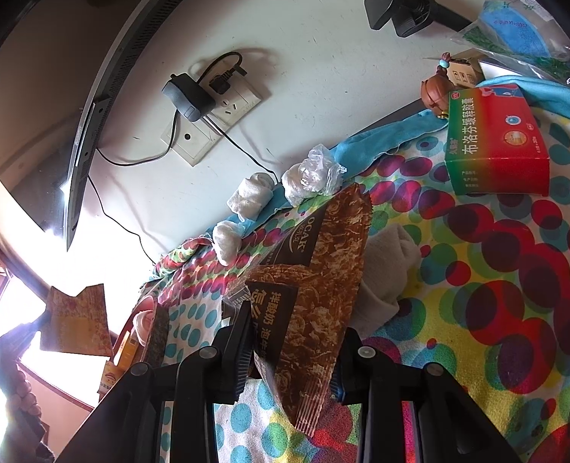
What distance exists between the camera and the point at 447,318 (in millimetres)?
87

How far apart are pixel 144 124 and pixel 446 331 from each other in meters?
0.464

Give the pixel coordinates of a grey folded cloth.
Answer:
(387,272)

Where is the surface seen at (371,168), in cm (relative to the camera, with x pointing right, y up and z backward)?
(8.5, 6.3, -21.4)

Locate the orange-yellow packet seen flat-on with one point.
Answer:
(79,321)

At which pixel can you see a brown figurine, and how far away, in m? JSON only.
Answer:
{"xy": [434, 91], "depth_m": 0.158}

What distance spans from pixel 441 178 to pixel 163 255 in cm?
59.3

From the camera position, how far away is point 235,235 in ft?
0.960

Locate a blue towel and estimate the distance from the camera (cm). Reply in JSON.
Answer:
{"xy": [387, 139], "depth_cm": 20.7}

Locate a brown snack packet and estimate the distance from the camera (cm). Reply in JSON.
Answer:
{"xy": [326, 287], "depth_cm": 8.3}

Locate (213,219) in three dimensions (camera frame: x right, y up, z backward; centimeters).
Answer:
(-14.1, 2.5, -44.6)

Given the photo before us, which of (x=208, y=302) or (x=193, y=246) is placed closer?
(x=208, y=302)

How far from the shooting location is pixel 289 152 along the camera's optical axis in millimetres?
344

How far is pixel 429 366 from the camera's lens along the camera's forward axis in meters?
0.061

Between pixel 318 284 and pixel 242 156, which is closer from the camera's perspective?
pixel 318 284

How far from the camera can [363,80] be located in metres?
0.251

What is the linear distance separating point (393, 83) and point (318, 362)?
0.329m

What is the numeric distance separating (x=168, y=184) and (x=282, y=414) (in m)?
0.424

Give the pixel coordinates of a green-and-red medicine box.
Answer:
[497,143]

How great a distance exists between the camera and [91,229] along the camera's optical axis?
0.506 metres

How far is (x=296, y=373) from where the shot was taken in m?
0.074

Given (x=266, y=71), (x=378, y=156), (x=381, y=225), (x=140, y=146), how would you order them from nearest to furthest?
(x=381, y=225), (x=378, y=156), (x=266, y=71), (x=140, y=146)

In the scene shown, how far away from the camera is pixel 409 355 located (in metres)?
0.090
